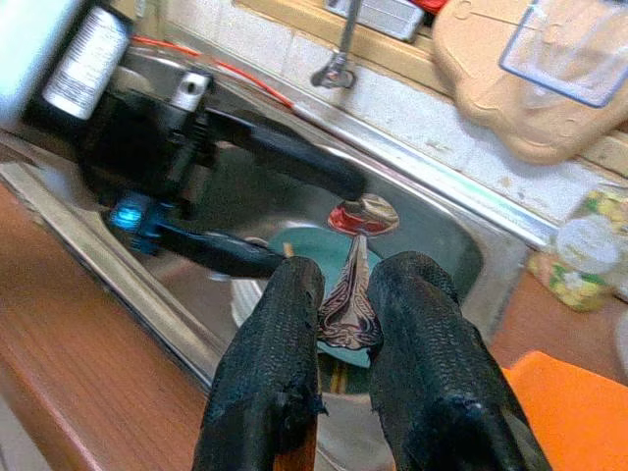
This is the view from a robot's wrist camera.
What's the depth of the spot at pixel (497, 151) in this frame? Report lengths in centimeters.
approximately 55.2cm

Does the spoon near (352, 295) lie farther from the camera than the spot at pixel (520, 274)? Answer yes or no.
no

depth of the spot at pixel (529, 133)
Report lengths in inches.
approximately 19.8in

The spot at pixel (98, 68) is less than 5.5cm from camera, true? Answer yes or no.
no

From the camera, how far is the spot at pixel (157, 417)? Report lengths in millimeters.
approximately 220mm

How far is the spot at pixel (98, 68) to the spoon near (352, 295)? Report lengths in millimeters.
approximately 104mm

